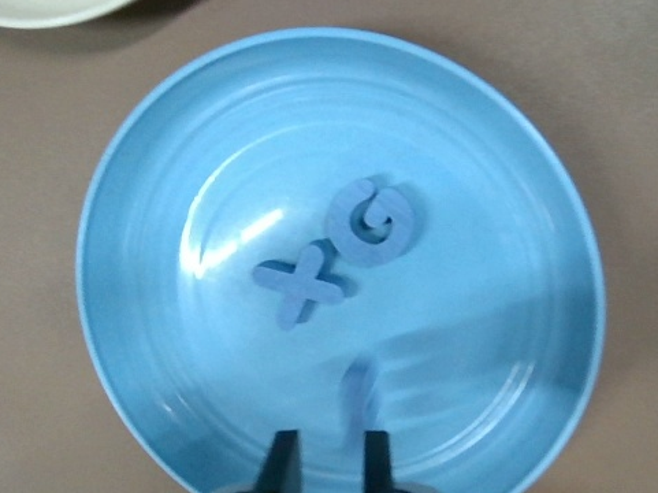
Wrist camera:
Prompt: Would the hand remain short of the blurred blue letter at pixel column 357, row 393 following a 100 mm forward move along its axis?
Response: no

